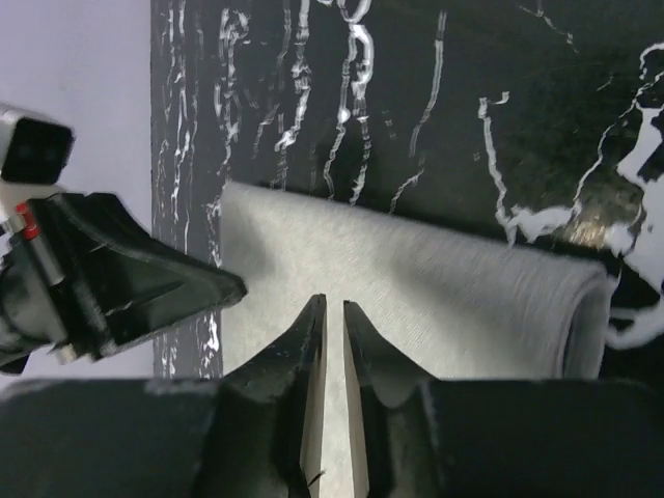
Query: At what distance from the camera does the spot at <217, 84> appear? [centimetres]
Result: 32.7 centimetres
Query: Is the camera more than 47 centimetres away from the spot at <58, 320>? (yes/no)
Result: no
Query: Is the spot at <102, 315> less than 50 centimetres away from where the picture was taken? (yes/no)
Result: yes
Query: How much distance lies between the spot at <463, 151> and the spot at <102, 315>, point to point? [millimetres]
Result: 214 millimetres
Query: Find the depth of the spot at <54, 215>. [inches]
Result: 9.1 inches
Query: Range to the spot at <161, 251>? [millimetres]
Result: 248 millimetres
